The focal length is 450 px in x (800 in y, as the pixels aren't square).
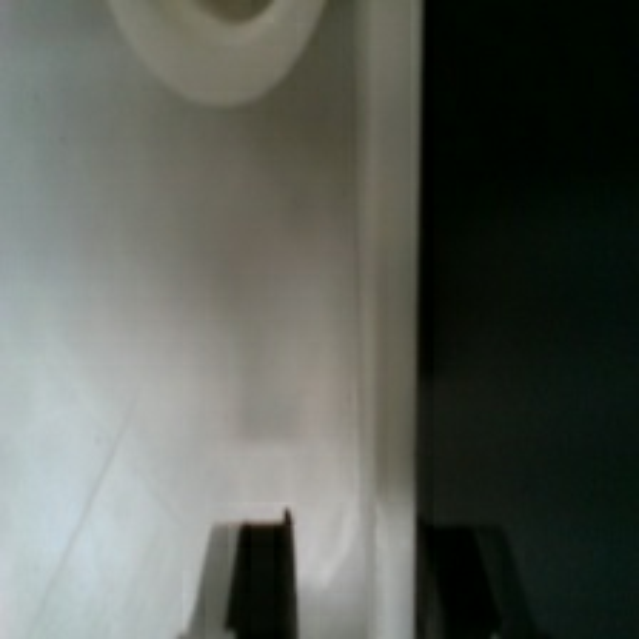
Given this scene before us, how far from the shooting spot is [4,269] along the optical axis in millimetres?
96
